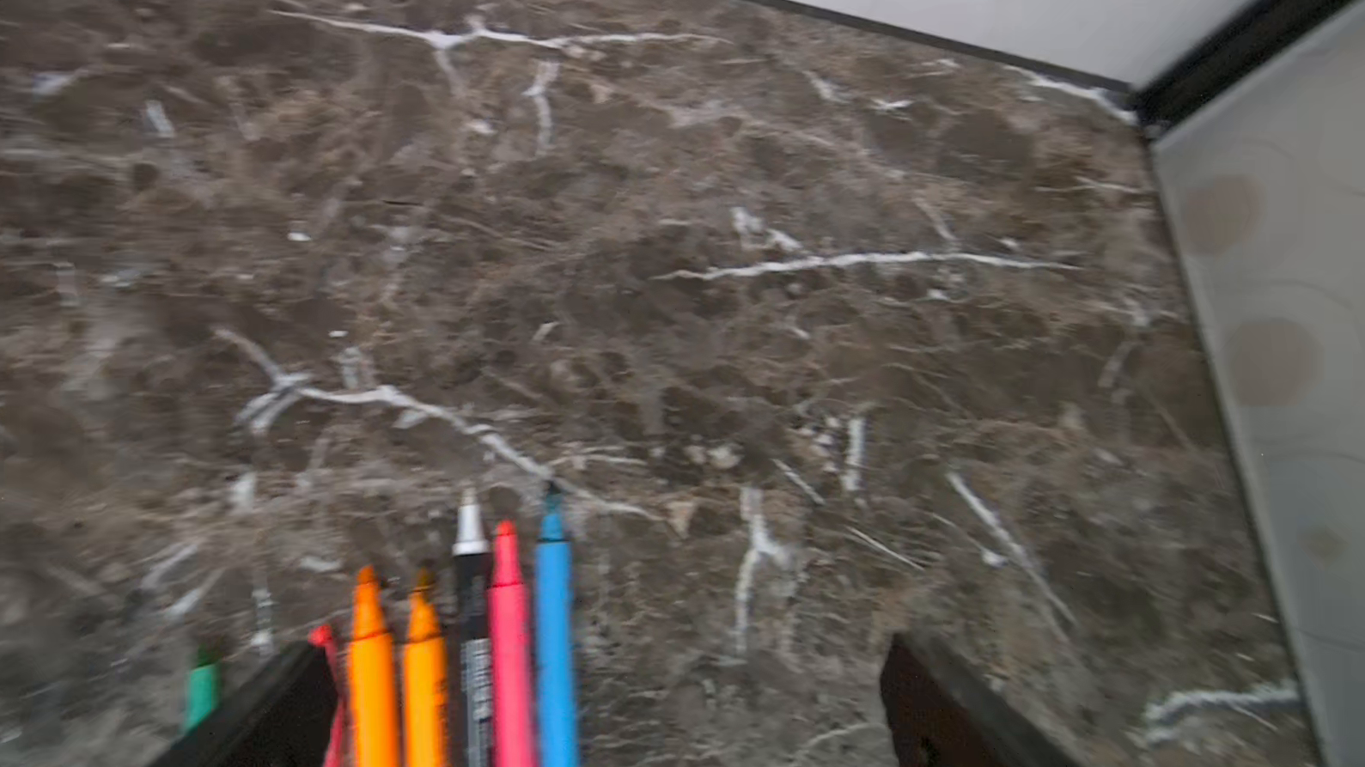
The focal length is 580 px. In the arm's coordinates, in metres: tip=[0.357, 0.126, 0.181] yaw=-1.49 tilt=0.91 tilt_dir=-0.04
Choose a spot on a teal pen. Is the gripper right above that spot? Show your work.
Teal pen: at (555, 650)
Going straight down, the gripper lands at: (550, 645)
Error right in the image: about 0.002 m
Error up in the image: about -0.001 m
Image right, in the arm's axes = (cos(yaw), sin(yaw)) = (cos(-1.49), sin(-1.49)) = (0.081, -0.997)
Image up, in the arm's axes = (-sin(yaw), cos(yaw)) = (0.997, 0.081)
Move = error right * image right + error up * image up = 0.002 * (0.081, -0.997) + (-0.001) * (0.997, 0.081) = (-0.001, -0.002) m
Target = tip + move = (0.357, 0.126) + (-0.001, -0.002) = (0.356, 0.124) m
Length of the move = sqrt((-0.001)^2 + (-0.002)^2) = 0.002 m
Lined up (within 0.02 m)? 0.002 < 0.02, so yes
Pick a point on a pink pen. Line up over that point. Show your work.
Pink pen: at (509, 599)
Going straight down, the gripper lands at: (550, 645)
Error right in the image: about -0.018 m
Error up in the image: about 0.016 m
Image right, in the arm's axes = (cos(yaw), sin(yaw)) = (cos(-1.49), sin(-1.49)) = (0.081, -0.997)
Image up, in the arm's axes = (-sin(yaw), cos(yaw)) = (0.997, 0.081)
Move = error right * image right + error up * image up = -0.018 * (0.081, -0.997) + 0.016 * (0.997, 0.081) = (0.014, 0.019) m
Target = tip + move = (0.357, 0.126) + (0.014, 0.019) = (0.371, 0.145) m
Length of the move = sqrt(0.014^2 + 0.019^2) = 0.024 m
Lined up before the move (within 0.02 m)? 0.024 >= 0.02, so no
